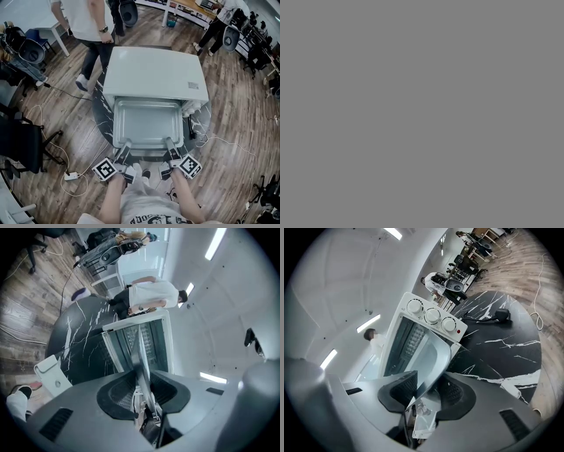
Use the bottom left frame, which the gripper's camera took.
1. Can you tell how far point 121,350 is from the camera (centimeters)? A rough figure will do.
31 centimeters
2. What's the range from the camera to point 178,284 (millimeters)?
2298 millimeters
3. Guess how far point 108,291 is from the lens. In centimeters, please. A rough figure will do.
227 centimeters
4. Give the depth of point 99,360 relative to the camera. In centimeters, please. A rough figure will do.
19 centimeters
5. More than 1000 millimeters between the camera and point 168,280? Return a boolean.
true
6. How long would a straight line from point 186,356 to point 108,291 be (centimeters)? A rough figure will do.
484 centimeters
